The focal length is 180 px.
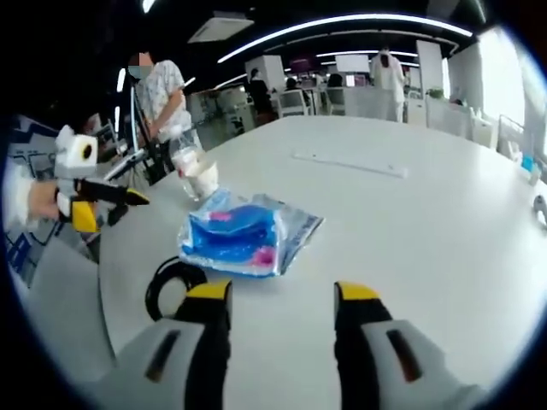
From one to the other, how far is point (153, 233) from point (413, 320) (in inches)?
17.82

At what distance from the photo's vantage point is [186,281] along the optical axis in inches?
7.86

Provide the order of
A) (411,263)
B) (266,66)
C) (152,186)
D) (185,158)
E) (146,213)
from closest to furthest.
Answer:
(411,263), (185,158), (146,213), (152,186), (266,66)

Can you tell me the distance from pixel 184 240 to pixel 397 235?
11.11 inches

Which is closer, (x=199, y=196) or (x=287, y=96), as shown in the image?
(x=199, y=196)

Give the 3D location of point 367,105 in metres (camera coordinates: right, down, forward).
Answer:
(0.709, -0.813, 1.166)

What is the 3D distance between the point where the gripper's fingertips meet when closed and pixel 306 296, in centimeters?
5.9

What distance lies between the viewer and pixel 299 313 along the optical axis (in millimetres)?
154

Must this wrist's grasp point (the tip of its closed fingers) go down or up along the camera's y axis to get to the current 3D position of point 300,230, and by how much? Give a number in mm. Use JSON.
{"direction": "up", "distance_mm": 23}

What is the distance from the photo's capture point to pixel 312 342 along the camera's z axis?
0.418ft

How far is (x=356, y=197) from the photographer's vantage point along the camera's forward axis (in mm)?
282

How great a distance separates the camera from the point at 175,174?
1.930ft

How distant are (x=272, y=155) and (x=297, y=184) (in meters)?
0.193

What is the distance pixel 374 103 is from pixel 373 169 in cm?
122.2

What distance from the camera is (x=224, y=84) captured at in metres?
4.508

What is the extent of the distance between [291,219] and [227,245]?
9.6cm

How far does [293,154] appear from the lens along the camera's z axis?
1.601ft

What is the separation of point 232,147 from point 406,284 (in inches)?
28.24

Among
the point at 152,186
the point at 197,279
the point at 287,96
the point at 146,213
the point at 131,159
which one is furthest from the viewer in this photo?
the point at 287,96

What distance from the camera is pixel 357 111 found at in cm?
121.4

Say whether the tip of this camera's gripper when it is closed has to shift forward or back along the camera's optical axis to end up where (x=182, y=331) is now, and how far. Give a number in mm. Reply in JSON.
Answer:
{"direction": "back", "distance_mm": 74}

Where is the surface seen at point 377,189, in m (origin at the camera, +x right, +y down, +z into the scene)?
(0.176, -0.029, 0.289)

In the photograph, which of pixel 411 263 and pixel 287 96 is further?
pixel 287 96

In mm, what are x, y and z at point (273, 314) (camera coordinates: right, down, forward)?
(-7, 111, 158)

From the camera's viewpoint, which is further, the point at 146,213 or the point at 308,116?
the point at 308,116

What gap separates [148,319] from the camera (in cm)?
15.6

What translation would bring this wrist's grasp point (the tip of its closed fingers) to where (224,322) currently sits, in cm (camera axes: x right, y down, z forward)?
(-3.9, 0.4, -5.5)
